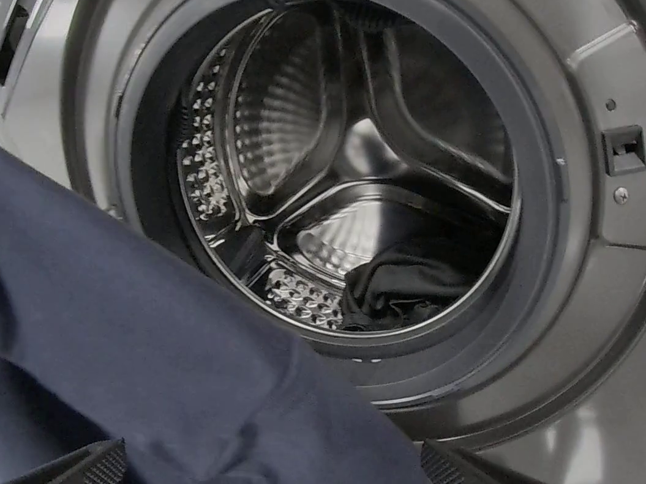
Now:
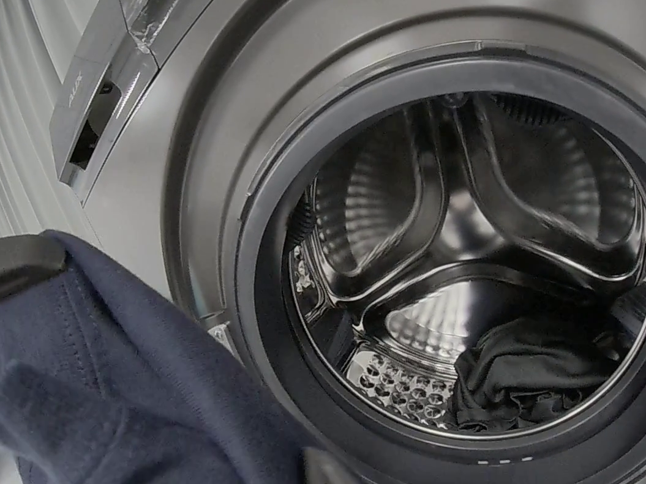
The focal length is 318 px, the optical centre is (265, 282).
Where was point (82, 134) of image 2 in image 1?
[0, 54]
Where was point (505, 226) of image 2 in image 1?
[406, 151]
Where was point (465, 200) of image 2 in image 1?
[367, 124]
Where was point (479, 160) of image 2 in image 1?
[384, 87]
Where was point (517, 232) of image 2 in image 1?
[417, 157]
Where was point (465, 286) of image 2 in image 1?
[370, 208]
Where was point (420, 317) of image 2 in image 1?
[324, 235]
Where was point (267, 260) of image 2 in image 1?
[143, 155]
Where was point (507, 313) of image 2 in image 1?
[409, 236]
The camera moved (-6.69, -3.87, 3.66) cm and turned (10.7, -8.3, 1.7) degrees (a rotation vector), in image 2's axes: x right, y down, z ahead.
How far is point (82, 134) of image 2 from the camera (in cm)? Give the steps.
Same point in image 1: (0, 54)
Lens distortion: too large to triangulate
Depth by eye ≈ 25.8 cm
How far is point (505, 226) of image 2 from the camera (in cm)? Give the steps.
Same point in image 1: (406, 151)
Lens distortion: too large to triangulate
Depth by eye ≈ 34.0 cm
